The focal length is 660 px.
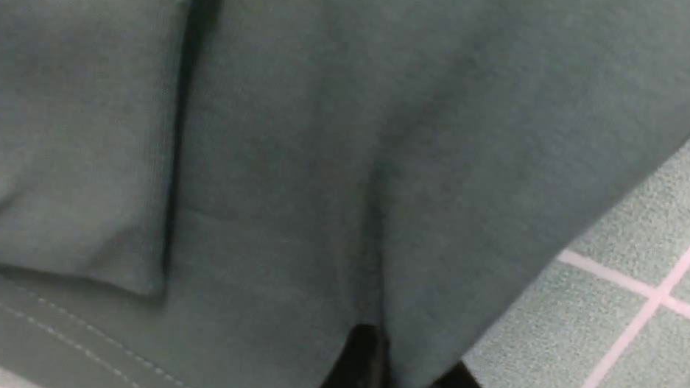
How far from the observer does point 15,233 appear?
0.132m

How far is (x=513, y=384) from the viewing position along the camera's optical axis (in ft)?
0.535

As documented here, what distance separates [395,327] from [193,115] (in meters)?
0.057

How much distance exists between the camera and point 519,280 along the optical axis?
10.2cm

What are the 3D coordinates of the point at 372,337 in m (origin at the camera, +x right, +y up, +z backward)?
(0.005, -0.023, -0.107)

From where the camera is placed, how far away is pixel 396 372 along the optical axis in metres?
0.100

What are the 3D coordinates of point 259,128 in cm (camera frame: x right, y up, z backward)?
(-1.6, 1.2, -12.7)

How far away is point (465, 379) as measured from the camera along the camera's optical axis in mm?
92

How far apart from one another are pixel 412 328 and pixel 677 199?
0.238ft

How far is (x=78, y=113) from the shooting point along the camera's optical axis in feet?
0.397

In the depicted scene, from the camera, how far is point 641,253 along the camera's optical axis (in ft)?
0.477

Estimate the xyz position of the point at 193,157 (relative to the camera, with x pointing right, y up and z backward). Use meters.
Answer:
(-0.030, 0.007, -0.133)

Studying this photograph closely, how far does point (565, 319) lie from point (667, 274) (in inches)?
0.97

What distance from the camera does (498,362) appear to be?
0.161 metres

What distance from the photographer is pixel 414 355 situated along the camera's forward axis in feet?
0.325

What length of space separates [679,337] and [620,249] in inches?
1.17

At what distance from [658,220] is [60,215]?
0.122 metres
